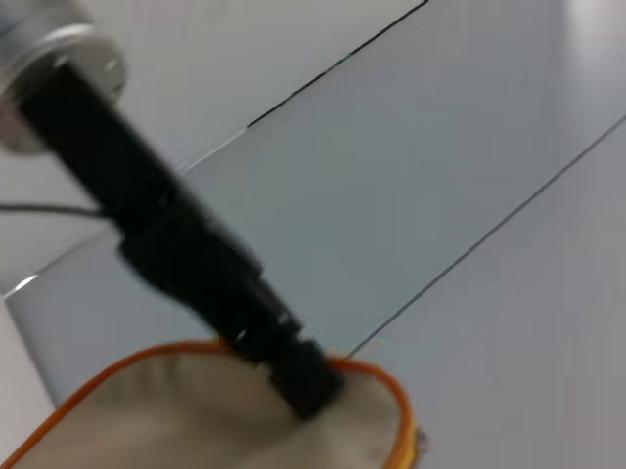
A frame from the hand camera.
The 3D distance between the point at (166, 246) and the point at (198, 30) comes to 655 mm.
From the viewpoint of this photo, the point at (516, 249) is 605 mm away.
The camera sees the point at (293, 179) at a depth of 772 mm.
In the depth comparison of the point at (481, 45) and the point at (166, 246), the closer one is the point at (166, 246).
